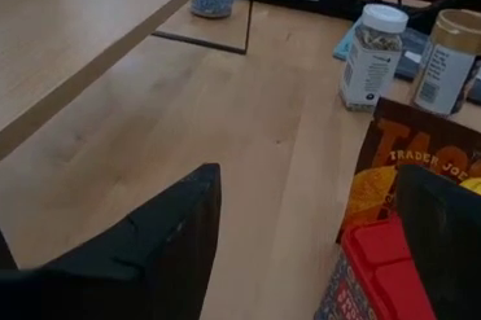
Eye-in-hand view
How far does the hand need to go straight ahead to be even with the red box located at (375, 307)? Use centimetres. 4.9 cm
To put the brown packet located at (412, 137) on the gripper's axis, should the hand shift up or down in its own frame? down
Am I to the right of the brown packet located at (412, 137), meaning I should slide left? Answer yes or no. no
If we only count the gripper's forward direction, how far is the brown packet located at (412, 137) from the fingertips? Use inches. 5.0 in
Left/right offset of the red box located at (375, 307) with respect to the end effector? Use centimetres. 3.5 cm right
